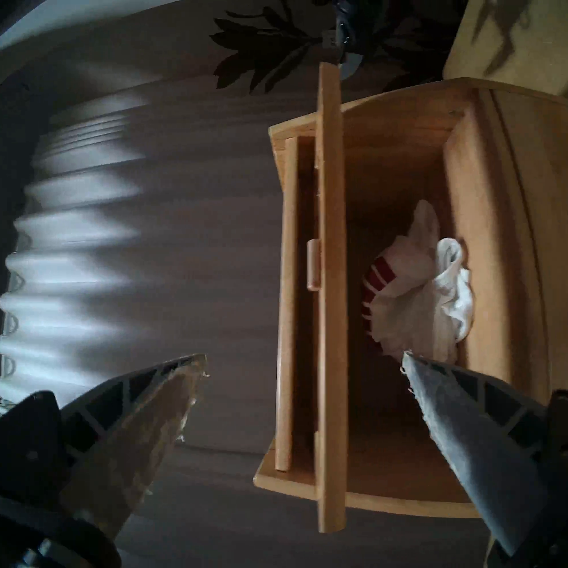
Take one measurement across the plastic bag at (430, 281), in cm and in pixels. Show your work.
Physical size ≈ 12.9 cm
Opposite edges: (363, 278), (468, 283)
Size in pixels = sqrt((468 - 363)^2 + (283 - 278)^2) = 105 px
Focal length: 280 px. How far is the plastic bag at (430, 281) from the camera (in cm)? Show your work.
Distance from the camera = focal length * physical size / size in pixels = 280 * 12.9 / 105 = 34.4 cm
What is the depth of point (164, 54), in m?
1.313
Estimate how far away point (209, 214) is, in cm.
120.4
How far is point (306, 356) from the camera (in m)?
0.298
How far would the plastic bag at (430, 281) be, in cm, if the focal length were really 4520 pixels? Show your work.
Distance from the camera = focal length * physical size / size in pixels = 4520 * 12.9 / 105 = 555.3 cm
